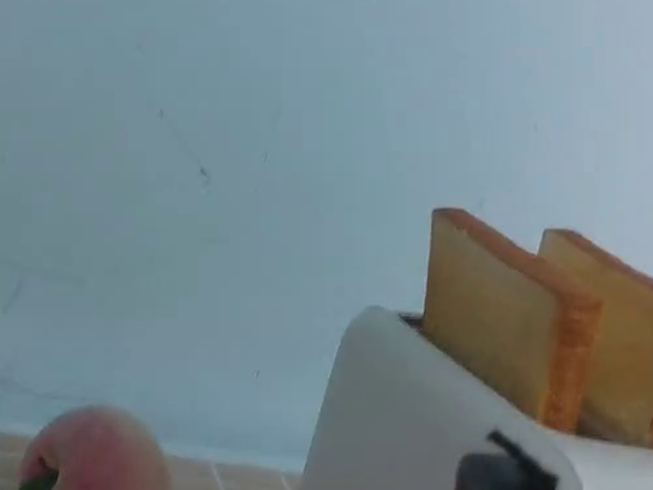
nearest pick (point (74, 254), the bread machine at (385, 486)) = bread machine at (385, 486)
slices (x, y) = (503, 314)
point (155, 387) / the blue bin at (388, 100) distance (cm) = Not in this picture
